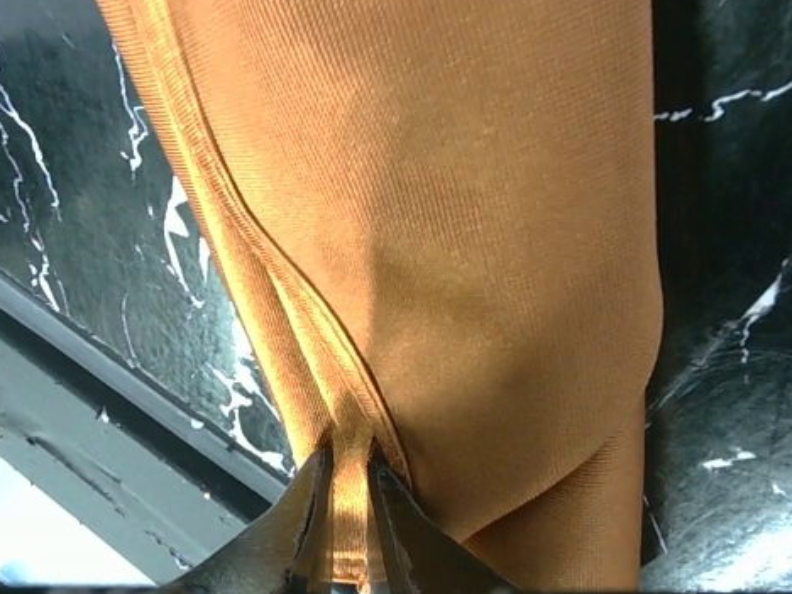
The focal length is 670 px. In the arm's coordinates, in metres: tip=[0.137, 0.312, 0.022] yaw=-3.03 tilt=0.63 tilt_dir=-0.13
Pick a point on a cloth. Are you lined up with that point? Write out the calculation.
Cloth: pixel (408, 158)
Where the gripper would land if lowered straight down: (376, 443)
Error right in the picture ≈ 0.015 m
Error up in the picture ≈ 0.078 m
Picture right, in the arm's axes = (cos(yaw), sin(yaw)) = (cos(-3.03), sin(-3.03)) = (-0.994, -0.111)
Picture up, in the arm's axes = (-sin(yaw), cos(yaw)) = (0.111, -0.994)
Move = error right × picture right + error up × picture up = 0.015 × (-0.994, -0.111) + 0.078 × (0.111, -0.994) = (-0.006, -0.079) m
New position = tip + move = (0.137, 0.312) + (-0.006, -0.079) = (0.131, 0.233) m
Distance to move = √((-0.006)² + (-0.079)²) = 0.079 m
Lined up (within 0.02 m)? 0.079 ≥ 0.02, so no
